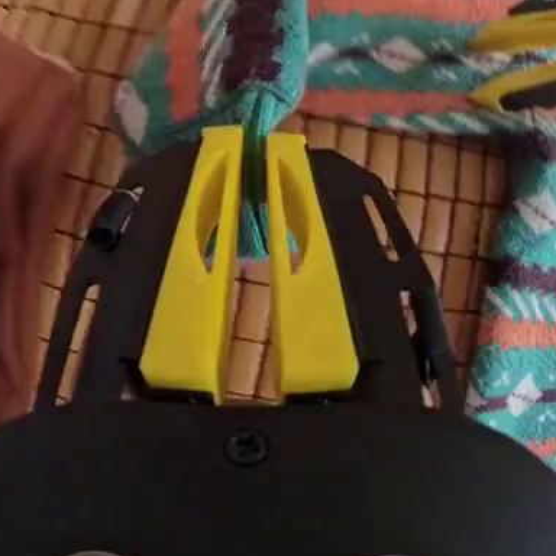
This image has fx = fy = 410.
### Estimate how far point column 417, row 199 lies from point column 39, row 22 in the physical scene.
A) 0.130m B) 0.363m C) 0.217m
B) 0.363m

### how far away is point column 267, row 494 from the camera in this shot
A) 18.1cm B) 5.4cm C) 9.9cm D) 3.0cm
B) 5.4cm

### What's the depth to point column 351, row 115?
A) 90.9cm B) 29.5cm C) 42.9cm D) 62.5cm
B) 29.5cm

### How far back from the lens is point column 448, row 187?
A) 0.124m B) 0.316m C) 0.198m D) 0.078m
B) 0.316m

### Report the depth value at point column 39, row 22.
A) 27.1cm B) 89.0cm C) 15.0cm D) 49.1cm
A) 27.1cm

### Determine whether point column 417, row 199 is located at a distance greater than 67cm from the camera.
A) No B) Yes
A) No

